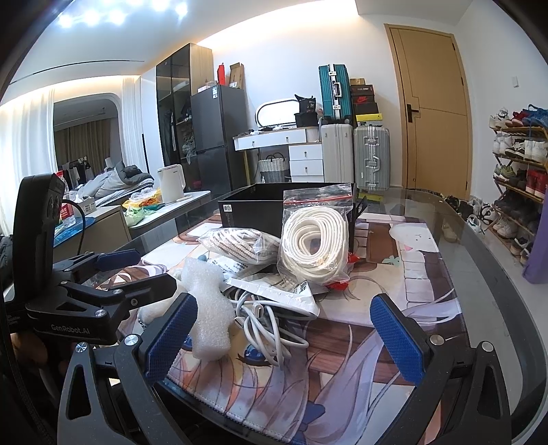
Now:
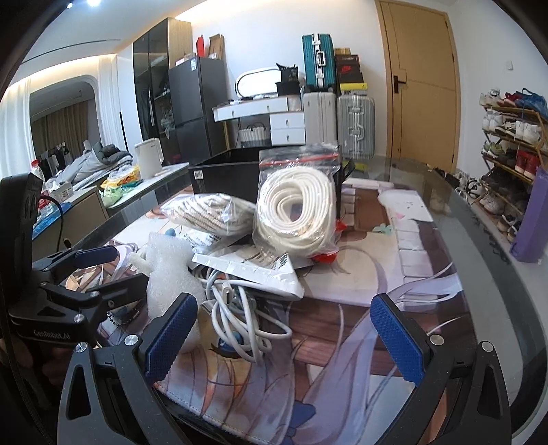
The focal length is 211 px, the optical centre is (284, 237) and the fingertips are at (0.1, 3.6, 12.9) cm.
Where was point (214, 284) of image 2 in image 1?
[244, 304]
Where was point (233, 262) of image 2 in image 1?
[262, 286]
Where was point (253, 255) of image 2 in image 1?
[277, 282]
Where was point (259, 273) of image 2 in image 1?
[283, 296]
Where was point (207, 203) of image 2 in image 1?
[240, 235]
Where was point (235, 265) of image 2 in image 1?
[264, 289]
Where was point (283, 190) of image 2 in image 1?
[304, 226]
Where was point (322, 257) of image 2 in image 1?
[335, 285]
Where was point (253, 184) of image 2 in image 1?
[277, 220]
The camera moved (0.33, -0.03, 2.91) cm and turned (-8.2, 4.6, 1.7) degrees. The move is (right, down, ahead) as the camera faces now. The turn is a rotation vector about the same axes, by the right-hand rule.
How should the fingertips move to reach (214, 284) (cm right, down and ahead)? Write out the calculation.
Same point in image 1: (244, 304)
Lens distortion: too large to triangulate
Depth by eye ≈ 13.2 cm
Right of the camera ≈ -4.7 cm
Down from the camera ≈ 3.1 cm
From the fingertips = (right, down, depth) - fingertips = (-4.7, 3.1, 13.2) - (0.1, 3.6, 12.9) = (-4.8, -0.5, 0.3) cm
Between the fingers? maybe
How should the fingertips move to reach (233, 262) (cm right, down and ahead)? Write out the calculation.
Same point in image 1: (262, 286)
Lens distortion: too large to triangulate
Depth by eye ≈ 12.4 cm
Right of the camera = (x - centre x) · depth / focal length = (233 - 284) · 12.4 / 211 = -3.0 cm
Down from the camera = (y - centre y) · depth / focal length = (262 - 237) · 12.4 / 211 = 1.5 cm
From the fingertips = (right, down, depth) - fingertips = (-3.0, 1.5, 12.4) - (0.1, 3.6, 12.9) = (-3.1, -2.1, -0.5) cm
Between the fingers? no
